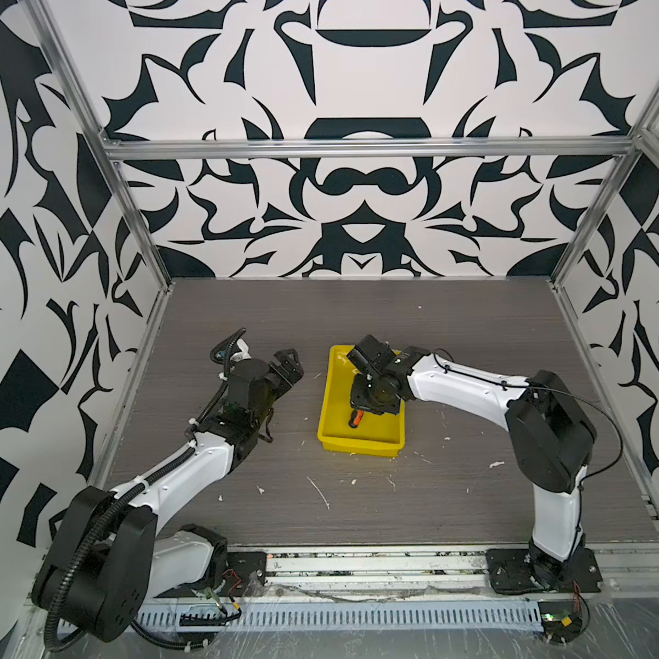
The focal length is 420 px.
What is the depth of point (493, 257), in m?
1.229
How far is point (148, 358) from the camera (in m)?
1.097
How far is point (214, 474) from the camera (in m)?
0.592
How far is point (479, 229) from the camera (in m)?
1.152
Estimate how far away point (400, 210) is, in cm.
110.6
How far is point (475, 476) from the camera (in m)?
0.866
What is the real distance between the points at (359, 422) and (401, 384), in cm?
28.0
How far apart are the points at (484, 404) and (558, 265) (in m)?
0.861
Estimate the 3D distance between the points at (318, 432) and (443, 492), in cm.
28.4
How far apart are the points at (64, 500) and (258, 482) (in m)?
0.469
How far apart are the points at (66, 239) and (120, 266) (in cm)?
21.3
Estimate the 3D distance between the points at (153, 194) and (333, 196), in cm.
45.6
